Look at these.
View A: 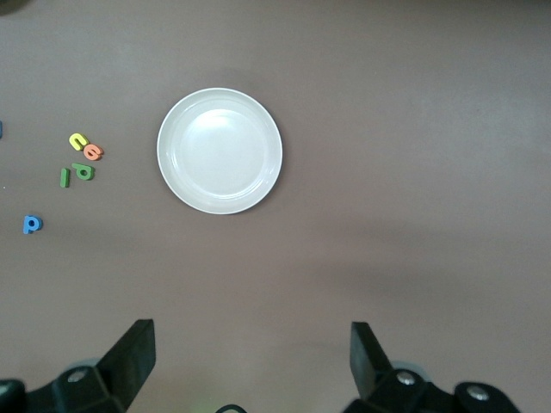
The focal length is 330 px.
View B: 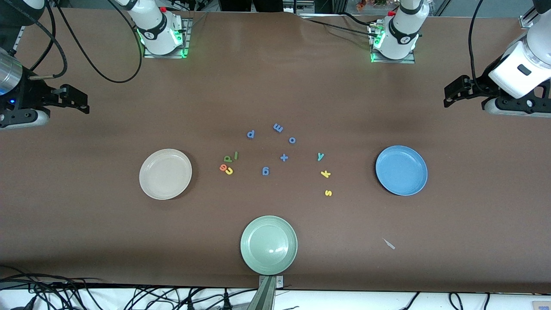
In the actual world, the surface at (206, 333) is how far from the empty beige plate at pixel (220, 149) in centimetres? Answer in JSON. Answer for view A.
{"value_cm": 33.7}
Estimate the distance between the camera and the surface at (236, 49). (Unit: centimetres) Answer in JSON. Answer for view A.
{"value_cm": 51.9}
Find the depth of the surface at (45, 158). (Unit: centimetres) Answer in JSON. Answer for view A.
{"value_cm": 55.2}
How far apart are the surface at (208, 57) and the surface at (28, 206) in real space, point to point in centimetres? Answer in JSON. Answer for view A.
{"value_cm": 40.1}
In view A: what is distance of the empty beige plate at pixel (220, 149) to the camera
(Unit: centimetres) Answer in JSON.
{"value_cm": 54.6}
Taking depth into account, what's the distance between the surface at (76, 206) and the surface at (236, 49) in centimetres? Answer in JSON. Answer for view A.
{"value_cm": 37.7}
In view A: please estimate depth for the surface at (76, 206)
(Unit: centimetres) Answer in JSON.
{"value_cm": 56.9}
